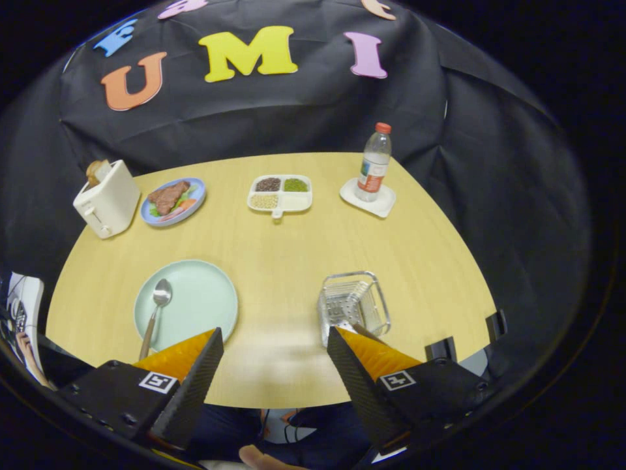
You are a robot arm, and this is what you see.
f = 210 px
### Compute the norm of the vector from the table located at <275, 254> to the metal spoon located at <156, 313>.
approx. 26 centimetres

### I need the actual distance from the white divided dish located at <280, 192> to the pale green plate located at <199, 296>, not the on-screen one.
approx. 35 centimetres

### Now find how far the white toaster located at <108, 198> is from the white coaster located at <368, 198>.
approx. 66 centimetres

